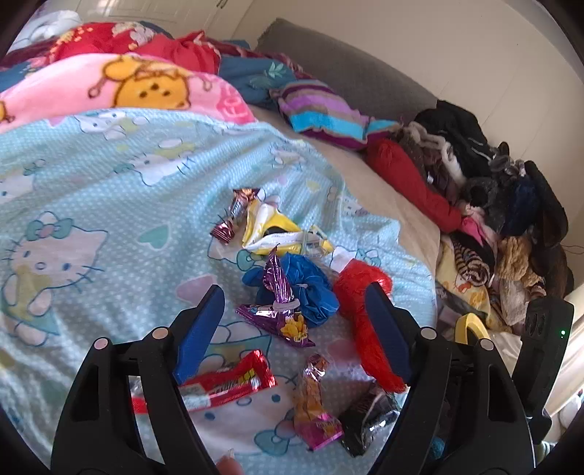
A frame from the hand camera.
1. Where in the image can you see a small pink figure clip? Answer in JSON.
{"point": null}
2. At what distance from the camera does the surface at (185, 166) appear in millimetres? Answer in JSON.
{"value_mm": 242}
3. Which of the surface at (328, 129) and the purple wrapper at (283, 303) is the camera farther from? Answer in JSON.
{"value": "surface at (328, 129)"}
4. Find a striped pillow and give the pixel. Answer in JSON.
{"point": [321, 113]}
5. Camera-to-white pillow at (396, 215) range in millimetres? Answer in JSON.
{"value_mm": null}
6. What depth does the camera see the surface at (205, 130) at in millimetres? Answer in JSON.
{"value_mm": 330}
